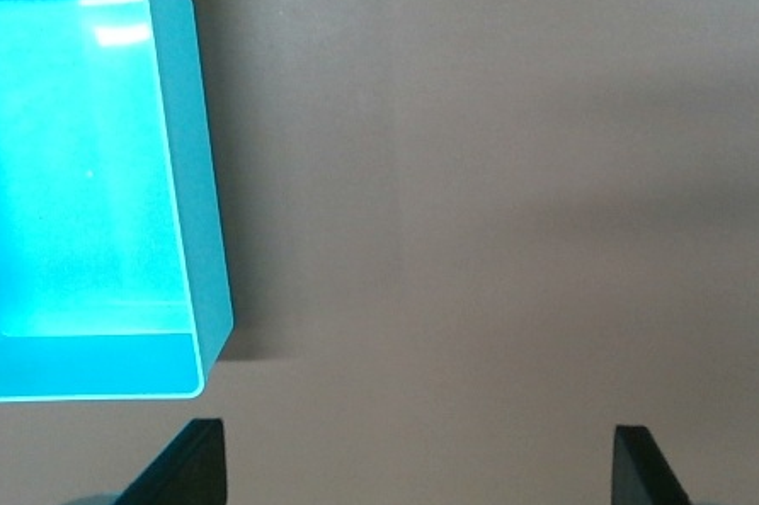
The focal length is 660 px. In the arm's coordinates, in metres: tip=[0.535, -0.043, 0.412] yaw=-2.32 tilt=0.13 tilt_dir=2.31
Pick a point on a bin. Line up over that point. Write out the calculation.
Bin: pixel (191, 208)
Where the gripper would land: (453, 183)
Offset right in the picture ≈ -0.203 m
Offset up in the picture ≈ -0.005 m
Picture right, in the arm's axes = (cos(yaw), sin(yaw)) = (cos(-2.32), sin(-2.32)) = (-0.681, -0.732)
Picture up, in the arm's axes = (-sin(yaw), cos(yaw)) = (0.732, -0.681)
Move = offset right × picture right + offset up × picture up = -0.203 × (-0.681, -0.732) + (-0.005) × (0.732, -0.681) = (0.135, 0.152) m
New position = tip + move = (0.535, -0.043) + (0.135, 0.152) = (0.670, 0.109) m
Distance to move = √(0.135² + 0.152²) = 0.203 m
Lined up already (within 0.02 m)? 0.203 ≥ 0.02, so no
